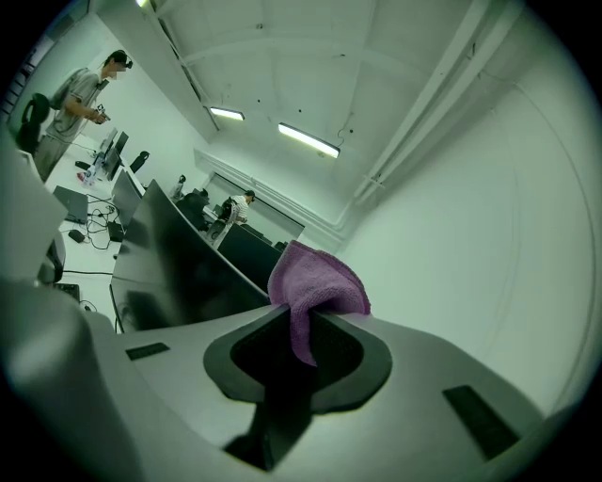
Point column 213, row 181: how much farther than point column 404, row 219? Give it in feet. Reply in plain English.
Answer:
Around 9.2 feet deeper.
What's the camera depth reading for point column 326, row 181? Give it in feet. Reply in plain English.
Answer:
11.6 feet from the camera.
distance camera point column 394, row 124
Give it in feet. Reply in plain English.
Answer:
That's 4.9 feet.
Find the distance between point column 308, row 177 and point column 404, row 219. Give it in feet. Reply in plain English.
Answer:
I'd say 9.3 feet.
